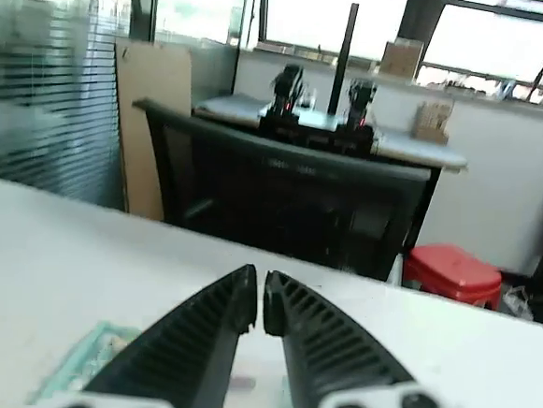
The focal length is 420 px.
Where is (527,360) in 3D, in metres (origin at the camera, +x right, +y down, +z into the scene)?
(0.321, 0.196, 0.516)

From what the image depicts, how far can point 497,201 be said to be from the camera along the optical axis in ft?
7.672

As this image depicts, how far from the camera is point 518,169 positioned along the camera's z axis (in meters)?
2.259

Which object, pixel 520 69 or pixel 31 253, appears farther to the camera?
pixel 520 69

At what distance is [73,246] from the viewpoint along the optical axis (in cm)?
59.7

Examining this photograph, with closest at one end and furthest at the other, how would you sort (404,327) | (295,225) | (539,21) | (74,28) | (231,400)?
(231,400) → (404,327) → (295,225) → (74,28) → (539,21)

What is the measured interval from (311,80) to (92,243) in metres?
2.120

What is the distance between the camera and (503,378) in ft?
1.571

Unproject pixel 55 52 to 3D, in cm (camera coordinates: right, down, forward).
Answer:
(-57.2, -40.1, 115.2)

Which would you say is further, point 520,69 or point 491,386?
point 520,69

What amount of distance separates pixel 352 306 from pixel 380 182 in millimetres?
185

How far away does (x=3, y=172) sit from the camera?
1075mm

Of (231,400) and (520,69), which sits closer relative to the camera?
(231,400)

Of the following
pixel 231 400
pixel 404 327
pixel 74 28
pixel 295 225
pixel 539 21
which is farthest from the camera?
pixel 539 21

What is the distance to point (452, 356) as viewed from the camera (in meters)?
0.504

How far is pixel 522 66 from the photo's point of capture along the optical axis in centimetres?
220.1

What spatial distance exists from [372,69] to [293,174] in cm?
192.9

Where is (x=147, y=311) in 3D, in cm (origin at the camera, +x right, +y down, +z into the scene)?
(-14.4, 12.5, 49.6)

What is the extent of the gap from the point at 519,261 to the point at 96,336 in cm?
255.4

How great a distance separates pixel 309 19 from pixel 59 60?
64.55 inches

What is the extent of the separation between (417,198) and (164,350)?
58.0 centimetres

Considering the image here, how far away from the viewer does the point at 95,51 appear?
1298 mm

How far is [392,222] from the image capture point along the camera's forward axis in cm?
65.2
